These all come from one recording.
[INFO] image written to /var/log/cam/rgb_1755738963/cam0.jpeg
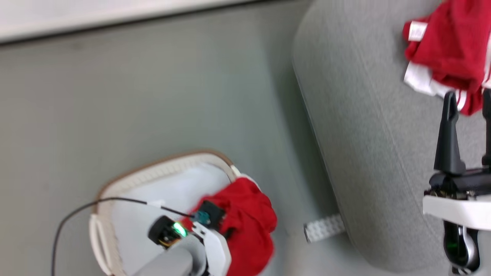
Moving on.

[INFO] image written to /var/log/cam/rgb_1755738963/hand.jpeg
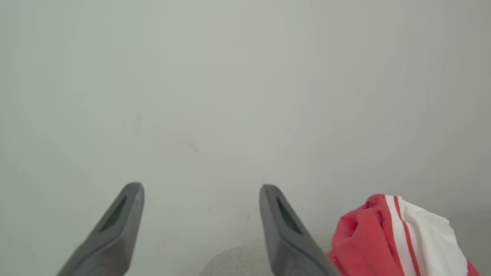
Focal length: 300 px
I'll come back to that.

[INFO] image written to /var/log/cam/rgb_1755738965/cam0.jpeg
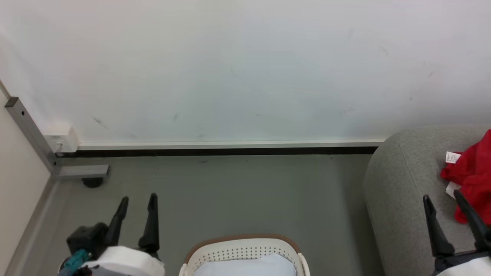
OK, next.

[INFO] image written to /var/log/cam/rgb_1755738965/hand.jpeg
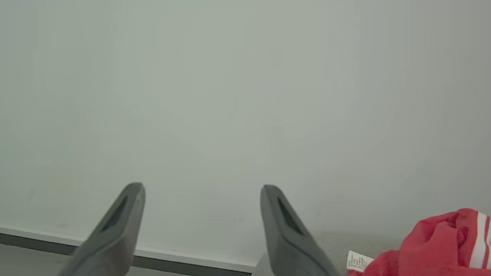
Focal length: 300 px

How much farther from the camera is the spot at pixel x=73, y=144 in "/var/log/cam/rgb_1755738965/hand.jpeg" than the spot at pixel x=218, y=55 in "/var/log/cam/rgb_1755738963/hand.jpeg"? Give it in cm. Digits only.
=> 10.8
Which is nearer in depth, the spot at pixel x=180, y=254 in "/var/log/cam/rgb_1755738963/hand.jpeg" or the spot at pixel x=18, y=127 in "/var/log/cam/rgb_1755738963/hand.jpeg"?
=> spot at pixel x=18, y=127 in "/var/log/cam/rgb_1755738963/hand.jpeg"
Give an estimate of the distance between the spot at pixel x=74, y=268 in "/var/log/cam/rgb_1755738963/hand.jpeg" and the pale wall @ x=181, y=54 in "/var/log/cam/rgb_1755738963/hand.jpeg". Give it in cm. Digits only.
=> 54.6
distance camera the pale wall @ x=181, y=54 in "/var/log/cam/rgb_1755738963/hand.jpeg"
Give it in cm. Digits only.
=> 57.0
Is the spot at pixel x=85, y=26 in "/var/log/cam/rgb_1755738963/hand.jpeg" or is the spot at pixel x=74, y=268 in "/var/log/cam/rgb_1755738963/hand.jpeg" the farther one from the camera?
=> spot at pixel x=85, y=26 in "/var/log/cam/rgb_1755738963/hand.jpeg"
